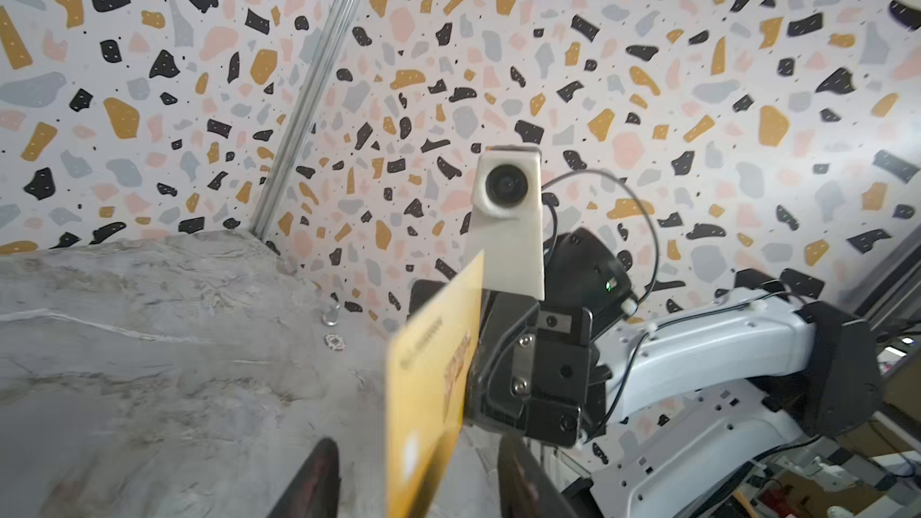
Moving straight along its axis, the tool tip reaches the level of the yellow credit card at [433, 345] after 7 millimetres.
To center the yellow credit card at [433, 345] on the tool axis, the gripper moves 4 millimetres to the right and 28 millimetres up.
